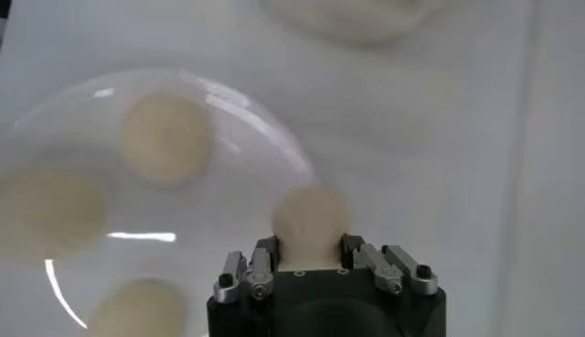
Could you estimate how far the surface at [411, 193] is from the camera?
The surface at [411, 193] appears at a camera distance of 34cm.

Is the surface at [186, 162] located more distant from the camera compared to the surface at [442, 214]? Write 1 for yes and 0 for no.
0

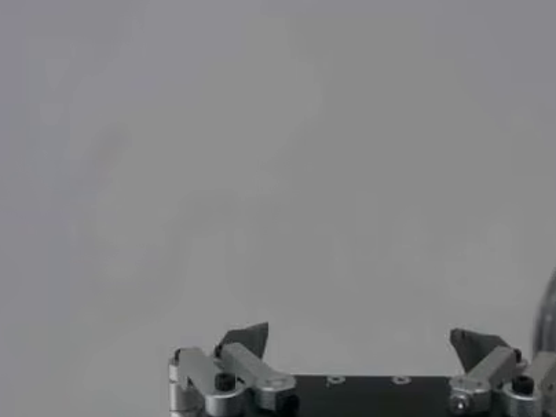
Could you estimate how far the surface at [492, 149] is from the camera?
The surface at [492, 149] appears at a camera distance of 48cm.

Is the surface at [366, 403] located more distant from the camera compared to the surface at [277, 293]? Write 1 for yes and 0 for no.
0

